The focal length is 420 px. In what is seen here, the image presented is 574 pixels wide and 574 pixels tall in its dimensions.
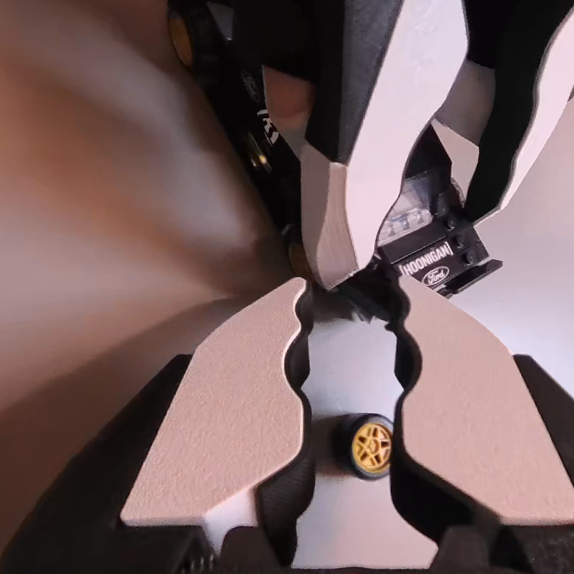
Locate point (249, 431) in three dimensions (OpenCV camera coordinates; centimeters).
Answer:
(-0.6, 2.6, 7.7)

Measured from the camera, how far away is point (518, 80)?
12.4 cm

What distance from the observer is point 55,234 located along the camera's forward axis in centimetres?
15.6

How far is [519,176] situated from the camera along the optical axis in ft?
0.49

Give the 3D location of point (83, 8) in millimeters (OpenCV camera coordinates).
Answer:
(-74, -104, 180)

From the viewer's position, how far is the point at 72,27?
0.18m

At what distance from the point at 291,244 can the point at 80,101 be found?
90 mm

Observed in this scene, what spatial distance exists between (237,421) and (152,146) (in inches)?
5.03

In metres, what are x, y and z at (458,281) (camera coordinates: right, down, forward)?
(0.070, -0.002, 0.161)

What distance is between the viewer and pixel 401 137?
0.339 feet

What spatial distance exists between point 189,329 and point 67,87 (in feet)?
0.32

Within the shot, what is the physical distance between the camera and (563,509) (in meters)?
0.06

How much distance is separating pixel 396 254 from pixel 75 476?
0.12 m

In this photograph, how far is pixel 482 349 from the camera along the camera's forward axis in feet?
0.29

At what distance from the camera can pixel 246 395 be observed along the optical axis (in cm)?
8.5

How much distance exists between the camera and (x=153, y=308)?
15.7 centimetres

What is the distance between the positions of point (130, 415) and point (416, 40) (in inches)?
3.71
